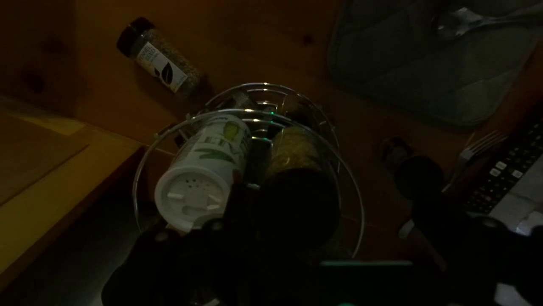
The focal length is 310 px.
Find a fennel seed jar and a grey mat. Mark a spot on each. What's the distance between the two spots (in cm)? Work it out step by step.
Fennel seed jar: pixel (163, 61), depth ≈ 32.6 cm
Grey mat: pixel (424, 72), depth ≈ 34.8 cm
Difference across the image ≈ 28.4 cm
Depth difference = 34.8 − 32.6 = 2.2 cm
Total distance = √(difference across the image² + depth difference²) = √(28.4² + 2.2²) = 28.5 cm
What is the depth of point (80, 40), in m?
0.365
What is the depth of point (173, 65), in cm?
32.8
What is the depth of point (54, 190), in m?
0.292
